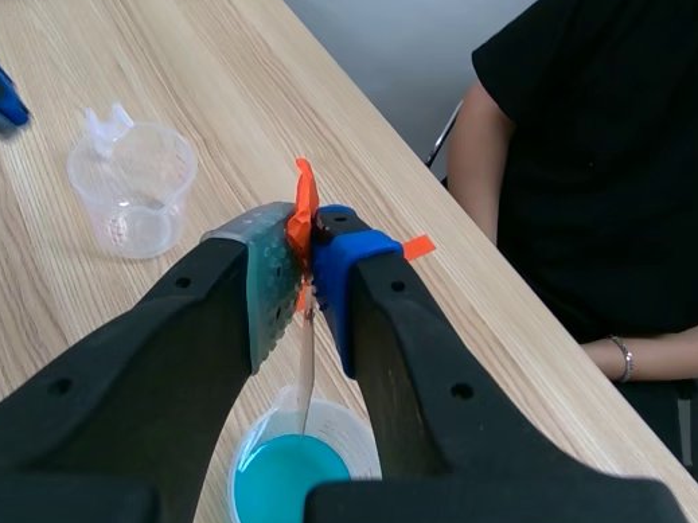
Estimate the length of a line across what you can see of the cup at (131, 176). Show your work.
True span: about 11.1 cm
Opposite edges: (104, 247), (152, 123)
Span in pixels = sqrt((152 - 104)^2 + (247 - 123)^2) = 133 px
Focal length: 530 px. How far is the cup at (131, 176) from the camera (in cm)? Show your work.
Distance from the camera = focal length * true span / span in pixels = 530 * 11.1 / 133 = 44.2 cm
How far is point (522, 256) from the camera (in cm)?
71.2
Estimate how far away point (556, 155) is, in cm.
66.7
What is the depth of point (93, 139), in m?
0.41
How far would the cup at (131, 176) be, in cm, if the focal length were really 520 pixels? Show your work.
Distance from the camera = focal length * true span / span in pixels = 520 * 11.1 / 133 = 43.4 cm
